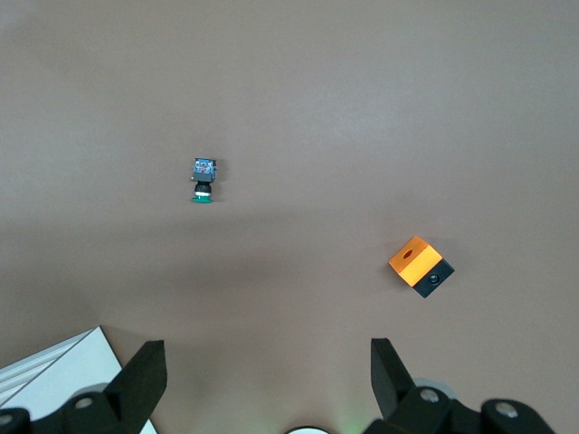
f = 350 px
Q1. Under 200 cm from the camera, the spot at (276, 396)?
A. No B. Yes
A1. B.

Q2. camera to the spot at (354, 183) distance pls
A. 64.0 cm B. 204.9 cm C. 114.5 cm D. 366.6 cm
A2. A.

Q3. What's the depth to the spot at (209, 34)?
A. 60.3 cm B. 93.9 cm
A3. A.

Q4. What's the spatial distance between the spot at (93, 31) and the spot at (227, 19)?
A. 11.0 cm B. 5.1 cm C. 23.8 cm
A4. C.

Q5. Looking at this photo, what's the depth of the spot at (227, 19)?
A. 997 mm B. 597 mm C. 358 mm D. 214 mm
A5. B.

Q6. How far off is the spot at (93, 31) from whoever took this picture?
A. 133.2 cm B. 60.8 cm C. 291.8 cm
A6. B.

